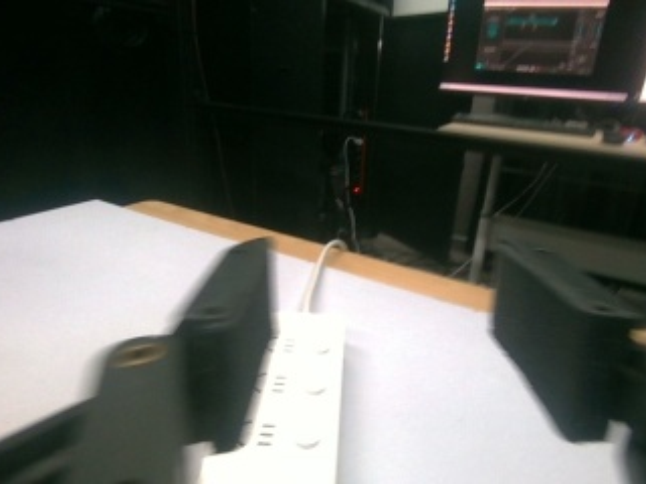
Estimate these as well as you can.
[request] Please estimate how far the spot at 27,283 lies from the power strip seen at 299,402. Measure in cm. A rough figure will do. Just the number.
[reply] 34
[request] Work out how far the power strip seen at 299,402 is from the camera's viewpoint. Measure in cm. A rough figure will do. Just the number.
[reply] 26
[request] Between the spot at 269,198 and the spot at 380,283, which is further from where the shot was taken?
[reply] spot at 269,198
[request] Length of the straight line joining the spot at 269,198 and the spot at 128,230 (cm)? A rough figure will do. Just the number.
[reply] 123
[request] Of the two, the spot at 27,283 and the spot at 214,150, which one is farther back?
[reply] spot at 214,150
[request] Does the spot at 128,230 or the spot at 285,91 sit farther from the camera?
[reply] spot at 285,91
